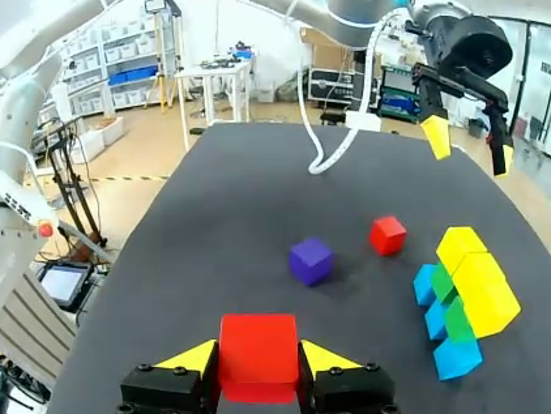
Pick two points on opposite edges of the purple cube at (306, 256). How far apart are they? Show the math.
Actual size ≈ 4.1 cm
Opposite edges: (296, 246), (325, 275)
Apparent size = √((325 − 296)² + (275 − 246)²) = 41 px
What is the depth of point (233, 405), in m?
0.179
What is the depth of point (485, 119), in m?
3.178
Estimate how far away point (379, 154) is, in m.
0.499
